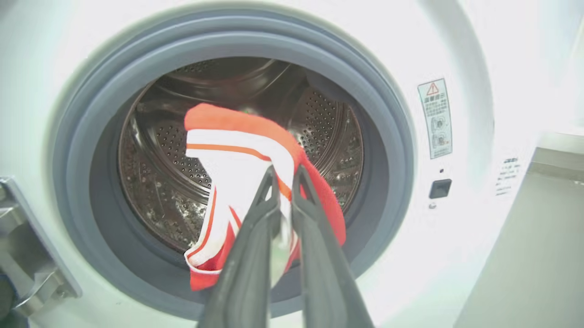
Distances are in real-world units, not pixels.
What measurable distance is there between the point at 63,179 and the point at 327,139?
548 mm

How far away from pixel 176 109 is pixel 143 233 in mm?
352

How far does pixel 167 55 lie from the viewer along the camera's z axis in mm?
156

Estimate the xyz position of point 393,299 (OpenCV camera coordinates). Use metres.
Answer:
(0.142, 0.196, 0.301)

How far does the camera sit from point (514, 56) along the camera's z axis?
177 millimetres

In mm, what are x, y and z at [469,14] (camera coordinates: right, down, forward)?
(134, -107, 159)

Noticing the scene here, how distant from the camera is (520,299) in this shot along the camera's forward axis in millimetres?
569

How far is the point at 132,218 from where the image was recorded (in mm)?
276

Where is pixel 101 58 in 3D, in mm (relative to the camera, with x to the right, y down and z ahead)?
(-132, -70, 152)

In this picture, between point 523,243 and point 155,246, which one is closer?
point 155,246

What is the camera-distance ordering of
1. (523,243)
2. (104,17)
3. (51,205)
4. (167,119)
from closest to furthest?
(104,17), (51,205), (167,119), (523,243)

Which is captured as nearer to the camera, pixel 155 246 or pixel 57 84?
pixel 57 84

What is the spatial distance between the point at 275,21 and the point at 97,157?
18.7 centimetres

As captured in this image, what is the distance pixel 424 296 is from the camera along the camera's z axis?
0.295 m

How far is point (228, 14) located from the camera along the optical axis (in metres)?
0.152

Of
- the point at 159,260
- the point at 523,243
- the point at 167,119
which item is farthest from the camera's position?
the point at 523,243

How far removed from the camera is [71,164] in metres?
0.174

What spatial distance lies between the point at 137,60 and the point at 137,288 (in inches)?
9.26

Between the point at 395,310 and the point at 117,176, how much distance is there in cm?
39.5

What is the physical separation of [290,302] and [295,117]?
0.430 m

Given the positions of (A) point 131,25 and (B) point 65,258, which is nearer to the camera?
(A) point 131,25

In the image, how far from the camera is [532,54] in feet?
0.586

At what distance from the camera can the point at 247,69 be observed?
0.518 meters
